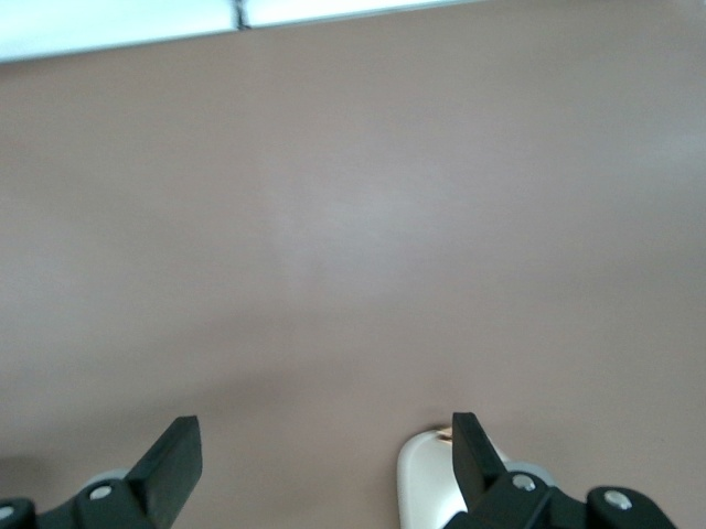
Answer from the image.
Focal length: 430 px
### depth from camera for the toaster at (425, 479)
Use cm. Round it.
56 cm.

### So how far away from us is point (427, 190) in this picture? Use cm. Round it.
62 cm.

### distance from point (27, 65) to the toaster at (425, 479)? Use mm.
750 mm.

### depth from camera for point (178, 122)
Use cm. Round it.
57 cm.

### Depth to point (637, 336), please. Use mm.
659 mm.

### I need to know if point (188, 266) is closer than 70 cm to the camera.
Yes.

